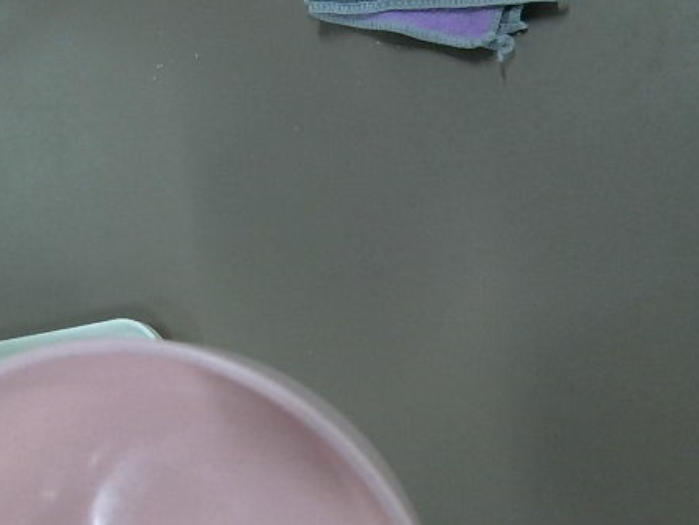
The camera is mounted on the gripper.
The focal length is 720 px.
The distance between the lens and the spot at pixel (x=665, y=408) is 12.4 in.
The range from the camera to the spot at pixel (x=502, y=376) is 13.7 in.
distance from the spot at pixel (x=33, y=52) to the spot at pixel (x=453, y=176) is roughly 12.4 in
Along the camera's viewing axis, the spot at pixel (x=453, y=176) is 14.3 in out.
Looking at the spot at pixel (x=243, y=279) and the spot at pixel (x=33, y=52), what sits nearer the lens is the spot at pixel (x=243, y=279).
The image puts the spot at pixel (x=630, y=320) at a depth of 12.8 in.
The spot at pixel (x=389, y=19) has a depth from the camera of 14.8 in.
